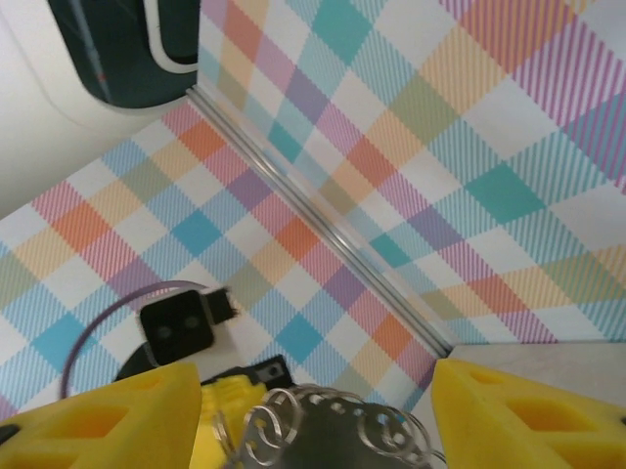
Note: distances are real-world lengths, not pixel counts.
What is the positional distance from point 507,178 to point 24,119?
2.523 meters

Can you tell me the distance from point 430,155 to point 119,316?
701 millimetres

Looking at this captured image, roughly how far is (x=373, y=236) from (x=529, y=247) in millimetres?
356

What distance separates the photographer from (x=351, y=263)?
3.269ft

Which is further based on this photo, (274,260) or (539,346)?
(274,260)

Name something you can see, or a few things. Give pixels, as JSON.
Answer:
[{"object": "keyring", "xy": [333, 430]}]

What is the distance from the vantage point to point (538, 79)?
0.433 m

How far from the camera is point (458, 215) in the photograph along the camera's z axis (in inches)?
26.12

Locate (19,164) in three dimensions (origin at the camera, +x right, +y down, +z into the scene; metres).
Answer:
(-1.763, -0.434, 2.318)

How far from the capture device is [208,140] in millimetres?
986

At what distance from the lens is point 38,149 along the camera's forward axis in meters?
2.343

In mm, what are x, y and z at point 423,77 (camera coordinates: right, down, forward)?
(160, -221, 534)

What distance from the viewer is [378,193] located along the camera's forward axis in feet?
2.557

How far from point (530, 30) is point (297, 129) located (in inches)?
19.22

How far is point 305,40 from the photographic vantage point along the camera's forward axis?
25.14 inches

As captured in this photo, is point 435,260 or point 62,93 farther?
point 62,93

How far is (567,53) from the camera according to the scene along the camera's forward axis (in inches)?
15.68

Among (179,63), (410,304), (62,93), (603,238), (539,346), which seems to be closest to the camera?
(603,238)
